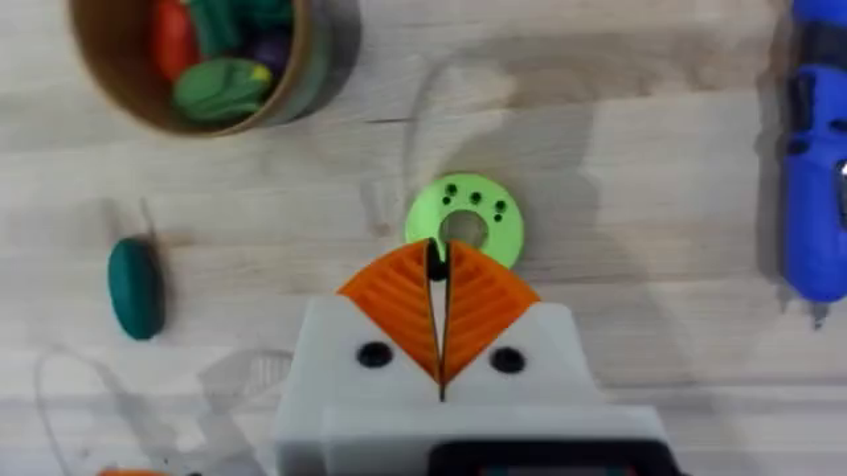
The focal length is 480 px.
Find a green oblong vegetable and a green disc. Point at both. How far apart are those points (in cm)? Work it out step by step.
Green oblong vegetable: pixel (136, 292), depth ≈ 39.2 cm
Green disc: pixel (463, 192), depth ≈ 35.3 cm
Offset across the image ≈ 27.4 cm
Depth offset = 39.2 − 35.3 = 3.9 cm
Straight-line distance = √(offset across the image² + depth offset²) = √(27.4² + 3.9²) = 27.7 cm
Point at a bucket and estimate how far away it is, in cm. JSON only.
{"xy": [113, 21], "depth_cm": 29.6}
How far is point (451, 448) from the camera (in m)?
0.095
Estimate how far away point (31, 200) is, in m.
0.415
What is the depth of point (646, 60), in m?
0.339
